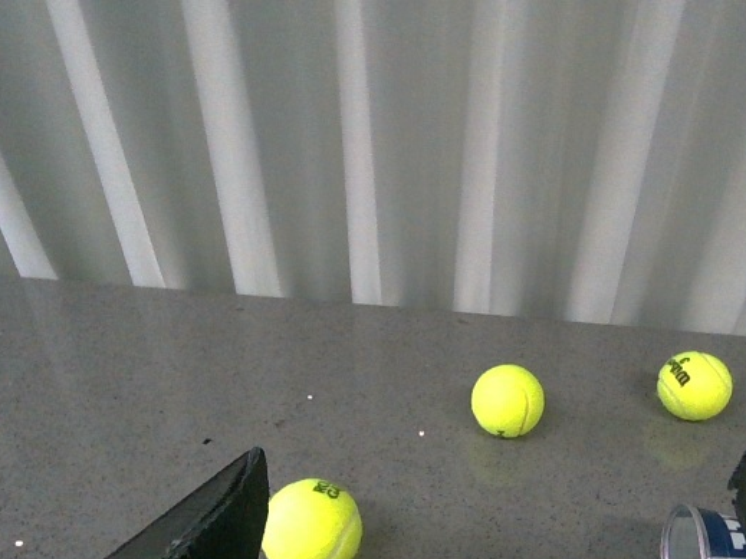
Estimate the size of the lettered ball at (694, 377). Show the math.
Physical span ≈ 6.7 cm
Edge pixels: (694, 351), (694, 420)
Span in the image = 420 - 351 = 69 px
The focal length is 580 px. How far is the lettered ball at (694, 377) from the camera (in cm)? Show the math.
Distance from the camera = focal length · physical span / span in the image = 580 · 6.7 / 69 = 56.3 cm
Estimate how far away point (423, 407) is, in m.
0.565
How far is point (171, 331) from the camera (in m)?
0.664
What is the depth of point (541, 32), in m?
0.568
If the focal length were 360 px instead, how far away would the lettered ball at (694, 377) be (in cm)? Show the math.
Distance from the camera = focal length · physical span / span in the image = 360 · 6.7 / 69 = 35.0 cm
